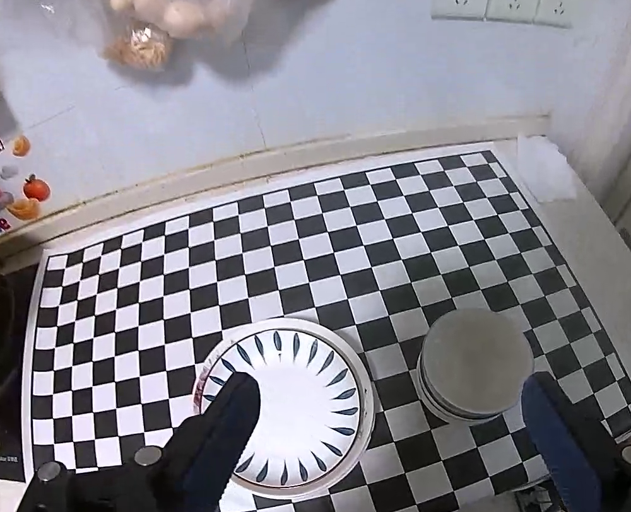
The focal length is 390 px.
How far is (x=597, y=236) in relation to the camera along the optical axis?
21.77 inches

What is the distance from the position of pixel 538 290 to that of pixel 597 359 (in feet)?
0.46

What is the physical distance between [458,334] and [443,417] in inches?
4.20

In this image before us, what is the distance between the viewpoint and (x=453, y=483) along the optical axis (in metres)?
0.37

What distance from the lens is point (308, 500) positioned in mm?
377

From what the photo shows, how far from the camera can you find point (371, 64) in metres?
0.59

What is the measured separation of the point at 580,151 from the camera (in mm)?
676

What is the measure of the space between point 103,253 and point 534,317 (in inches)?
28.63

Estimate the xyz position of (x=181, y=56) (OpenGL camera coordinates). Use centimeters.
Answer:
(-22.2, 30.7, -52.2)

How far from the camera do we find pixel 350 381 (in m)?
0.42

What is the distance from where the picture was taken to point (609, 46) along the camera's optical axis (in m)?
0.51

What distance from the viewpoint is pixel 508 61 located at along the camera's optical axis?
59.6cm

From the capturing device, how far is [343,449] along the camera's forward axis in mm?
378

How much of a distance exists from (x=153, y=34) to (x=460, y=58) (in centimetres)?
50.9

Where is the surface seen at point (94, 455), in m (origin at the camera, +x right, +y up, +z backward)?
(-0.328, -0.268, -0.429)

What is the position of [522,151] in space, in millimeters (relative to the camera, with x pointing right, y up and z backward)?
(411, 222, -685)

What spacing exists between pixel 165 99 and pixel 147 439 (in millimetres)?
512

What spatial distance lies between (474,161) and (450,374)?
47.1cm
